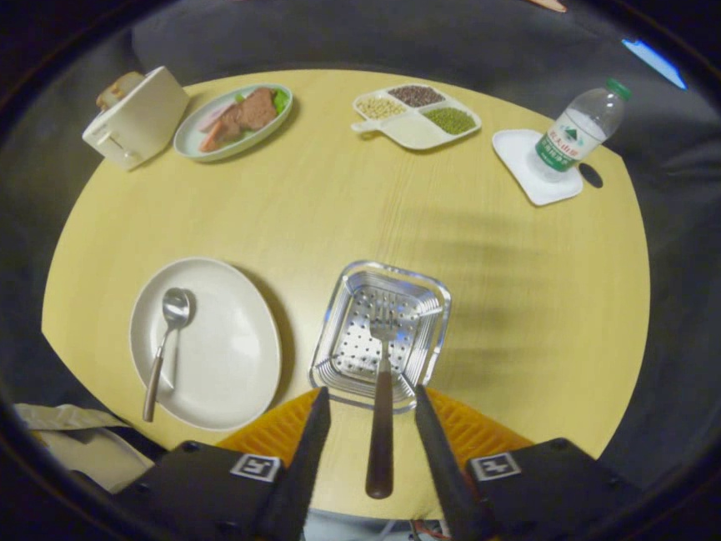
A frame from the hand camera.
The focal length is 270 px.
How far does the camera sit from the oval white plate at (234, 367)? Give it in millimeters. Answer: 257
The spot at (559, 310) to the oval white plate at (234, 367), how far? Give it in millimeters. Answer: 380
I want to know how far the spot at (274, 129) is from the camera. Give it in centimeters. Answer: 34.2
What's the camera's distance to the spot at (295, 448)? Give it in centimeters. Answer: 8.0
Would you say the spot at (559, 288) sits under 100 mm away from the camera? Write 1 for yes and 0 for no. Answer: 0
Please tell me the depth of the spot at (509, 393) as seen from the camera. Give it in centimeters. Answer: 23.7
